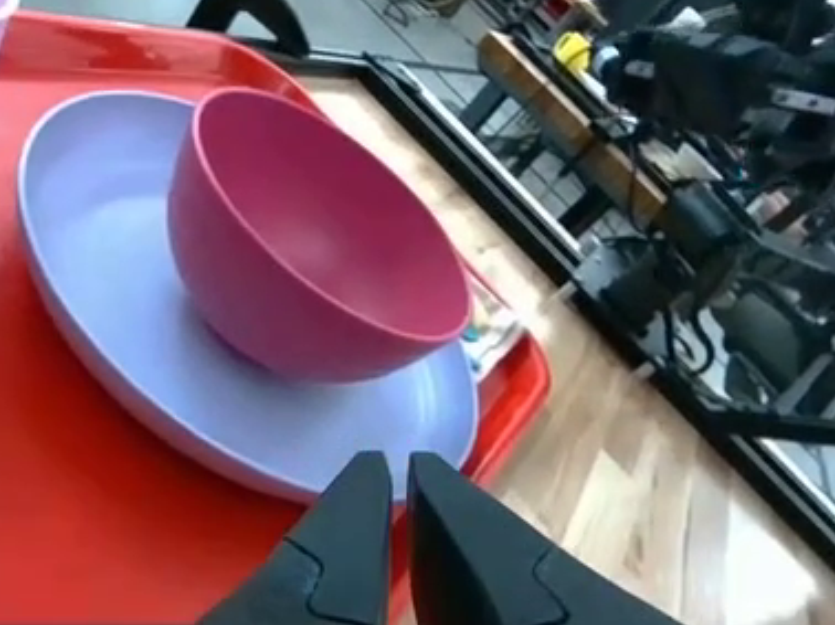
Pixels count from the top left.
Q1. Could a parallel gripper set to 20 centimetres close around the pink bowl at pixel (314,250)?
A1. Yes

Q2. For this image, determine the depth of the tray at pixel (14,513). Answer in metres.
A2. About 0.225 metres

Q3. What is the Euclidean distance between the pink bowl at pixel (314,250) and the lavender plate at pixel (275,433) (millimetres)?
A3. About 109 millimetres

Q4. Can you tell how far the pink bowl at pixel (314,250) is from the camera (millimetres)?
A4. About 371 millimetres

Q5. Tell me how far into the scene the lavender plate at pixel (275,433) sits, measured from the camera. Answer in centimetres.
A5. About 30.9 centimetres

